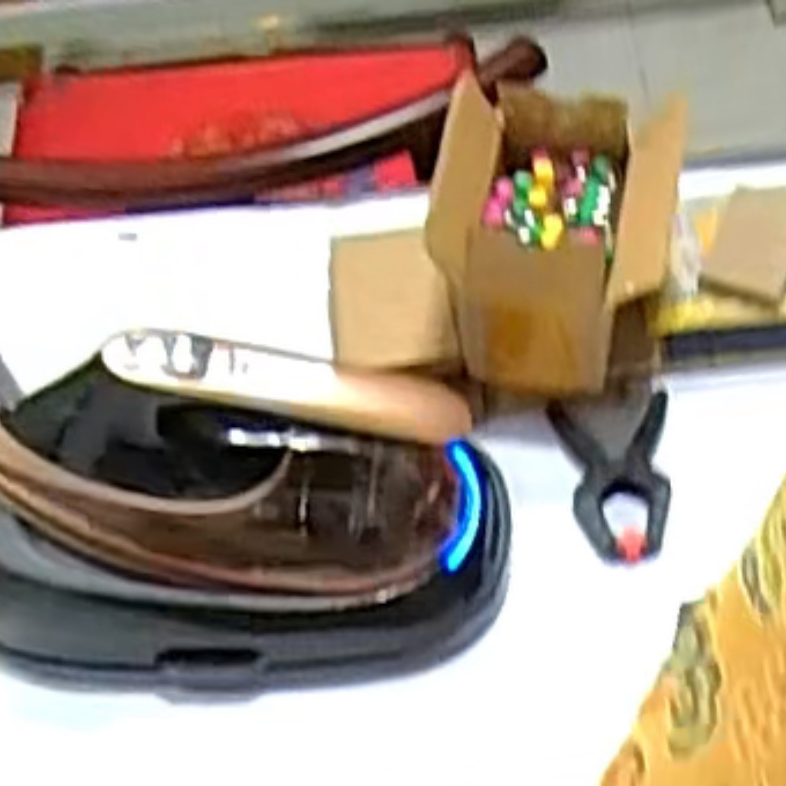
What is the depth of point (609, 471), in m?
0.84
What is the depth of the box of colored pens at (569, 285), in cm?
84.4
